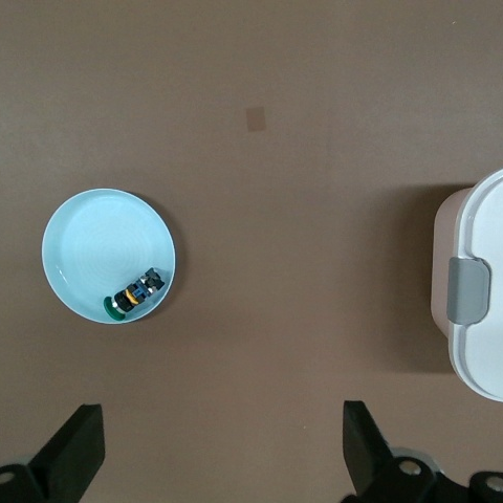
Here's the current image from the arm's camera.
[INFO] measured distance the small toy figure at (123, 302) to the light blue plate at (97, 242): 3.6 in
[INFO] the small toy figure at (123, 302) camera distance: 21.0 in
